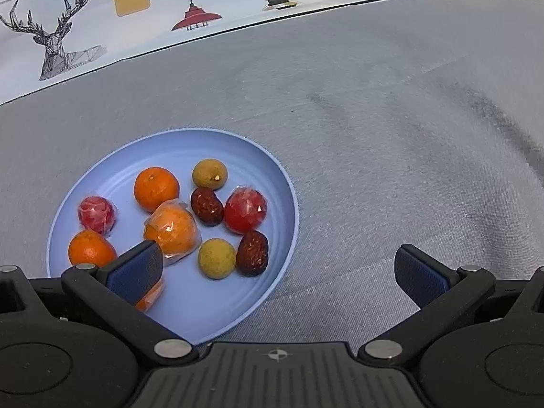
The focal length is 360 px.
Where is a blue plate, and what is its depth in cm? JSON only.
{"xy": [199, 307], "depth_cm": 21.7}
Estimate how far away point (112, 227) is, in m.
0.266
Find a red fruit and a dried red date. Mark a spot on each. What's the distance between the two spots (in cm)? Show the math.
Red fruit: pixel (244, 210), depth ≈ 24.4 cm
Dried red date: pixel (254, 247), depth ≈ 22.8 cm
Difference in the image plane ≈ 2.3 cm
Depth difference = 24.4 - 22.8 = 1.6 cm
Straight-line distance = sqrt(difference in the image plane^2 + depth difference^2) = sqrt(2.3^2 + 1.6^2) = 2.8 cm
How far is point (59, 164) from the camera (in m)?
0.331
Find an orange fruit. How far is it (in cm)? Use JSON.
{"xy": [156, 184], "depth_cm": 26.5}
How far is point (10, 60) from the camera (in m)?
0.484
